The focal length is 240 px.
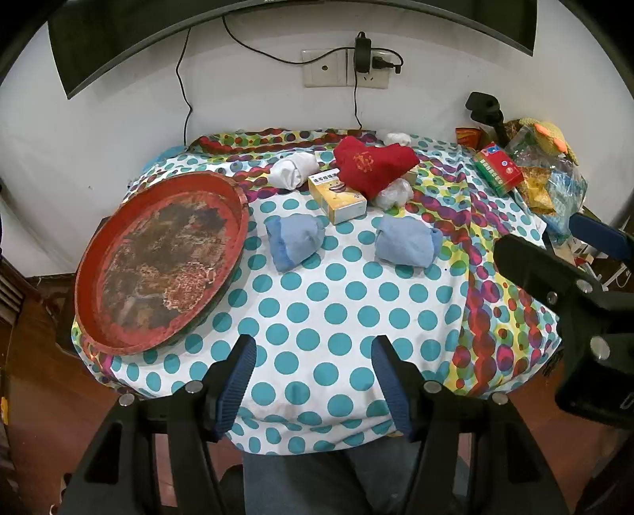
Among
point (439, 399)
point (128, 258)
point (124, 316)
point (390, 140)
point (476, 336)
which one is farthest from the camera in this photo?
point (390, 140)

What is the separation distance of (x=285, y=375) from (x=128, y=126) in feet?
2.197

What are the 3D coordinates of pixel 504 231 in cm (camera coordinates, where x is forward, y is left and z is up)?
(30.9, -32.1, 7.0)

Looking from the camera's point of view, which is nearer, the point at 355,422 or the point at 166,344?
the point at 355,422

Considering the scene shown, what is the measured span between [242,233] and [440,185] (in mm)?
343

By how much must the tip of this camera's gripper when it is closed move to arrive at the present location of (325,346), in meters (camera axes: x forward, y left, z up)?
(0.112, -0.014, -0.041)

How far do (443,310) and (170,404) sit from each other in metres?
0.275

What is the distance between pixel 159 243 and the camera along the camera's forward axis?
0.336 meters

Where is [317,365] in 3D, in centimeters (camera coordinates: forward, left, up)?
(23.2, -0.5, -9.3)

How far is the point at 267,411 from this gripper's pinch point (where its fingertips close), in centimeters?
13.6

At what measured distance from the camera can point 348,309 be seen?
263 millimetres

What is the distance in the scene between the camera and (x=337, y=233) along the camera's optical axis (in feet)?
1.056

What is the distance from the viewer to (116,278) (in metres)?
0.303

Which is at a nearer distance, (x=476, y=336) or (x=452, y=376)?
(x=452, y=376)

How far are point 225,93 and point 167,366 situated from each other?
1.686 feet

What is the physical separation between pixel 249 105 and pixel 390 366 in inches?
21.40

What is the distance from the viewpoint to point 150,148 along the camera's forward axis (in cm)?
47.0

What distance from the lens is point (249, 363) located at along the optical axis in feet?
0.350

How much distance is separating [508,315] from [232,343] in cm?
34.2

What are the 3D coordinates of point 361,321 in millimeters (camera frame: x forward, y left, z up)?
(254, -53, -52)

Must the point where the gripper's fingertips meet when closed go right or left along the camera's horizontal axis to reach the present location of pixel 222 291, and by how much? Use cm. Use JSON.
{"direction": "left", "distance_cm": 10.6}

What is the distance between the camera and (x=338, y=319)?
10.14 inches

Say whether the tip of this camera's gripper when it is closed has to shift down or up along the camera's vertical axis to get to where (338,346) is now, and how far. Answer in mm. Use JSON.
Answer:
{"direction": "down", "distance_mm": 41}

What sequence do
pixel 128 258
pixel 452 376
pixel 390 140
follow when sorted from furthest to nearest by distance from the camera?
pixel 390 140 → pixel 128 258 → pixel 452 376

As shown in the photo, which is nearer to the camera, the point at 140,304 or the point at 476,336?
the point at 476,336

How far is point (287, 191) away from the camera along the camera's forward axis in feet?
1.230

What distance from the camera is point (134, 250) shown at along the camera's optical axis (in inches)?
13.10
